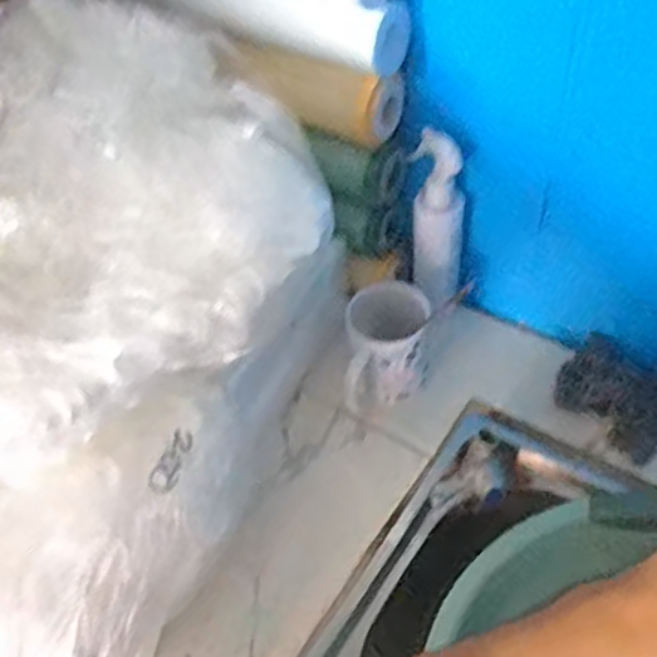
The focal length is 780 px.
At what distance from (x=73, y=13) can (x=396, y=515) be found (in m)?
0.503

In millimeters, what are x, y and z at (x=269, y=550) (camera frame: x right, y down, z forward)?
(-52, 202, 707)

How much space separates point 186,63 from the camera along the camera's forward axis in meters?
0.632

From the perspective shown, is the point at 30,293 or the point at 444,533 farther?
the point at 444,533

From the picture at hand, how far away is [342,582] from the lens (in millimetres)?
686

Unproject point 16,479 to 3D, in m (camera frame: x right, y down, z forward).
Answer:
(-0.225, 0.110, 0.580)

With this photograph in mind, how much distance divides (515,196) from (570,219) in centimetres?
5.8

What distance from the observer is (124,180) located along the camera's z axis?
535mm

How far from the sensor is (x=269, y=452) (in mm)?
775

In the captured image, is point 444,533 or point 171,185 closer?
point 171,185

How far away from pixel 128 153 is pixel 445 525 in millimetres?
439

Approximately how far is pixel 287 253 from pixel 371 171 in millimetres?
216

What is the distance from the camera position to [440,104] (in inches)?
27.80

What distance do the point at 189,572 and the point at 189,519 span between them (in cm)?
4.3

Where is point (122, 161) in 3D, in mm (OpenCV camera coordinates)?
(-137, -112, 534)

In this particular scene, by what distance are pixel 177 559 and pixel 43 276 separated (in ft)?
0.736

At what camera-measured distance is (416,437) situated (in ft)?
2.536

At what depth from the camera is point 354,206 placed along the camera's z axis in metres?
0.755

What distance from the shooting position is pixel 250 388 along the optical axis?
72.5 cm

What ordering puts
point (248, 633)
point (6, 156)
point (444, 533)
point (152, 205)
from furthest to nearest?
point (444, 533), point (248, 633), point (6, 156), point (152, 205)

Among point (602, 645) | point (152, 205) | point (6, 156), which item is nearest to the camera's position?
point (602, 645)

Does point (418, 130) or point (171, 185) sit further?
point (418, 130)

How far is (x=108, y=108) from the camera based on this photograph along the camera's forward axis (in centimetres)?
57.2
